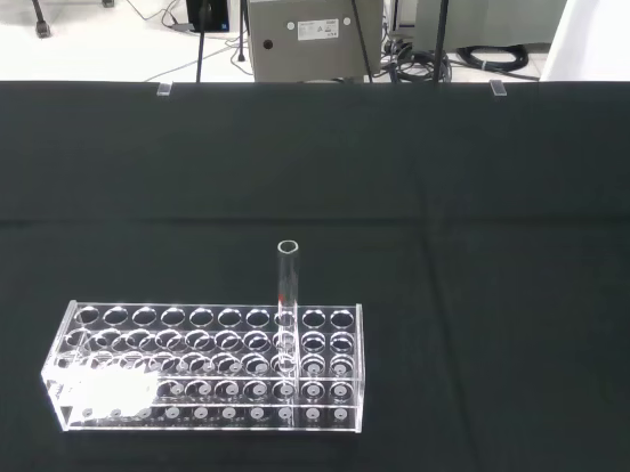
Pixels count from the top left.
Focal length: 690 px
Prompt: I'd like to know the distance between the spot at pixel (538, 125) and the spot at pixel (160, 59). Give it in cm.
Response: 208 centimetres.

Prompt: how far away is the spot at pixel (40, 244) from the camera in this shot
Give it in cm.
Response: 77 centimetres.

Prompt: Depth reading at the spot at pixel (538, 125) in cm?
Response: 99 centimetres.

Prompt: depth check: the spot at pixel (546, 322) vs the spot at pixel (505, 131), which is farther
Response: The spot at pixel (505, 131).

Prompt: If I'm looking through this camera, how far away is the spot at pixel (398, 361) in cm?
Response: 65 centimetres.

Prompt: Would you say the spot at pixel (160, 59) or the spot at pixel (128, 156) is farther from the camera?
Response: The spot at pixel (160, 59).

